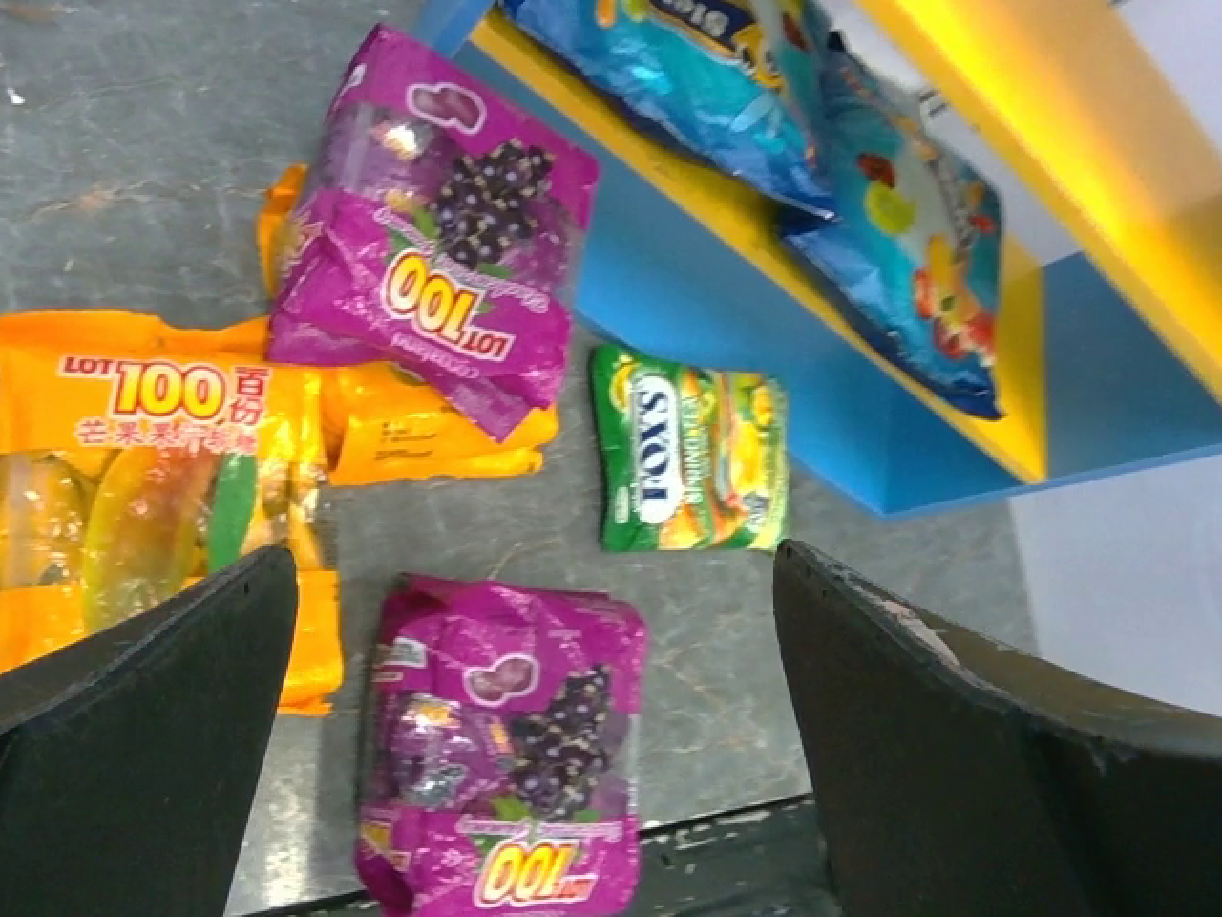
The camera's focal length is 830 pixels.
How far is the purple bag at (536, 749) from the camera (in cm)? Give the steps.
Actual size ≈ 13.5 cm
Edges: (361, 744), (634, 753)
Size in the image = √((634 - 361)² + (753 - 744)²) = 273 px
Depth = focal length × actual size / size in the image = 830 × 13.5 / 273 = 41.0 cm
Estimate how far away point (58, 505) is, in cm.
29.7
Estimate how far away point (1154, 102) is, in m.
0.490
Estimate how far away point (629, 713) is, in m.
0.421
